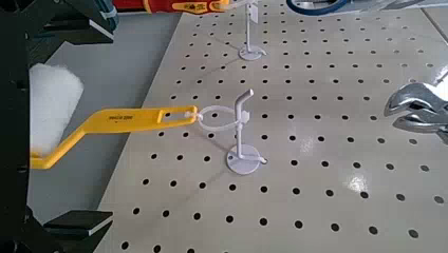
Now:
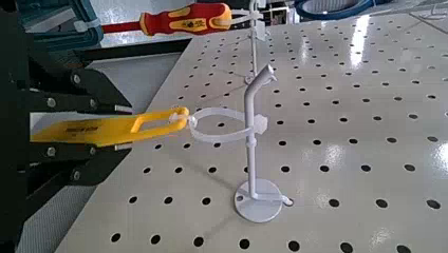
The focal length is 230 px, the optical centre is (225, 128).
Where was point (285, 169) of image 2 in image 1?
[264, 137]
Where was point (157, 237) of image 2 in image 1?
[174, 182]
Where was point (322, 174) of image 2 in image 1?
[290, 142]
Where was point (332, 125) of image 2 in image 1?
[304, 103]
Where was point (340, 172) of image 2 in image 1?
[303, 141]
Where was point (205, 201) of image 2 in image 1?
[206, 159]
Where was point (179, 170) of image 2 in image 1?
[186, 134]
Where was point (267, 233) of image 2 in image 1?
[248, 181]
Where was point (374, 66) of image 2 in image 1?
[351, 46]
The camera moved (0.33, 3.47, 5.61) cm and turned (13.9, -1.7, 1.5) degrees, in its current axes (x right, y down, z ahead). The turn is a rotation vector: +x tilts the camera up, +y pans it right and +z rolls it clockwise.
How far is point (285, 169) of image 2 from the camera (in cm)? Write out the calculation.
Same point in image 1: (264, 137)
Lens distortion: small
With the camera's turn undone = (264, 137) rotated by (-13.9, 1.7, -1.5) degrees = (274, 194)
Shift in y = 194 − 169 = 25 px
Pixels from centre = 194 − 128 = 66 px
Depth = (focal length × move down − pixels from centre × move ahead) / shift = (230 × 3.47 − 66 × 5.61) / 25 = (798.1 − 370.26) / 25 = 427.84 / 25 = 17.1 cm
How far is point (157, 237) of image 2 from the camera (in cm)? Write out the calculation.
Same point in image 1: (174, 182)
Lens distortion: small
With the camera's turn undone = (174, 182) rotated by (-13.9, 1.7, -1.5) degrees = (179, 247)
Shift in x = 179 − 157 = 22 px
Pixels from centre = 179 − 225 = -46 px
Depth = (focal length × move right − pixels from centre × move ahead) / shift = (230 × 0.33 − (-46) × 5.61) / 22 = (75.9 − (-258.06)) / 22 = 333.96 / 22 = 15.2 cm
